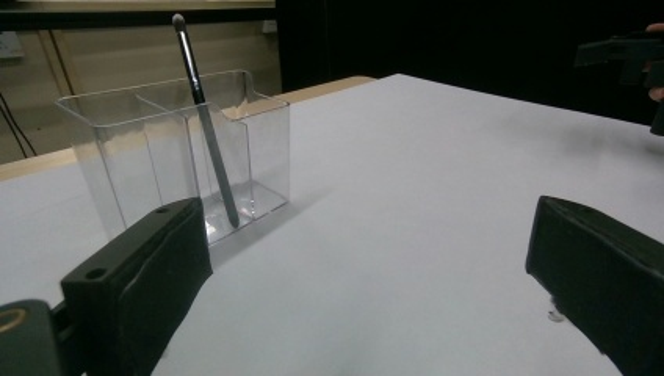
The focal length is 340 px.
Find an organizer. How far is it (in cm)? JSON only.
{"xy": [141, 152], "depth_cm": 18.1}
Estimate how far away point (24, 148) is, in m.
1.174
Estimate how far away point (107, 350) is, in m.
0.059
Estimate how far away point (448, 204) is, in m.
0.310
